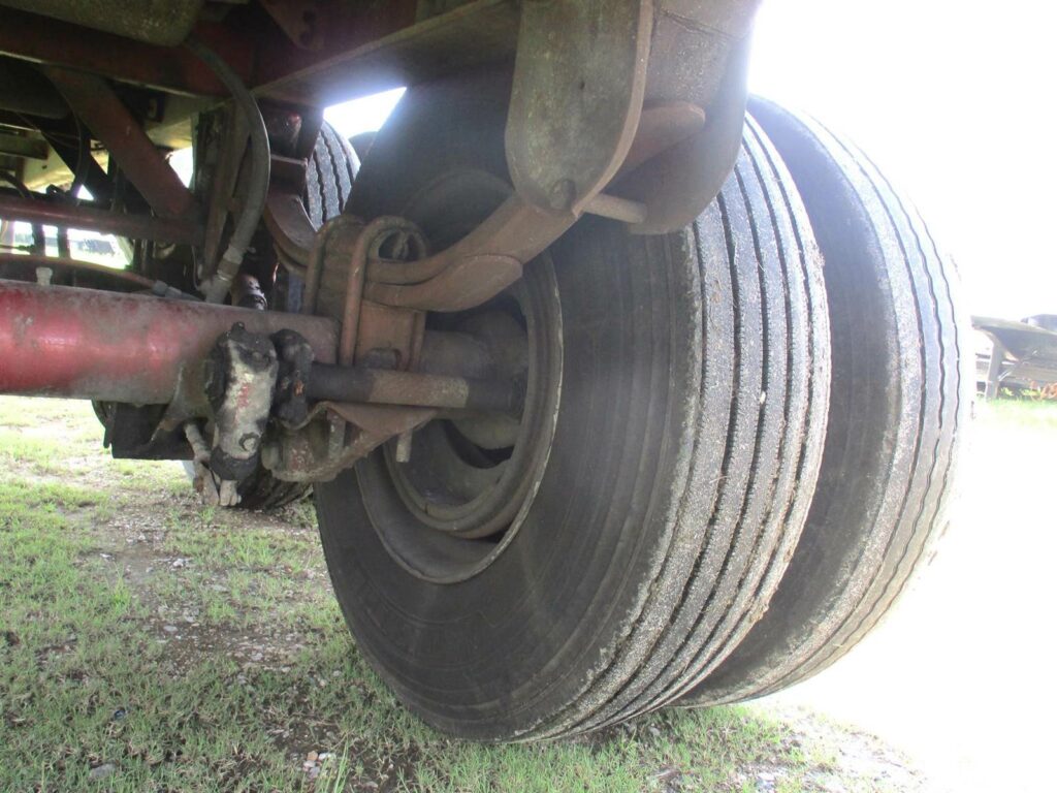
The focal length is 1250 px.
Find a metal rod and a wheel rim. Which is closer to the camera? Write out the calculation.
Metal rod: at (411, 389), depth ≈ 188.6 cm
Wheel rim: at (477, 450), depth ≈ 219.2 cm
Depths: 188.6 < 219.2
Closer to the camera: metal rod
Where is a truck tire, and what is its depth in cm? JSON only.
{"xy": [602, 452], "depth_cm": 172.1}
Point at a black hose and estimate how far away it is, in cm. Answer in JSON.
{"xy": [257, 173], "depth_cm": 208.9}
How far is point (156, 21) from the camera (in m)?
1.918
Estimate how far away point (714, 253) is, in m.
1.652
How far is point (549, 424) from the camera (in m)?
1.820
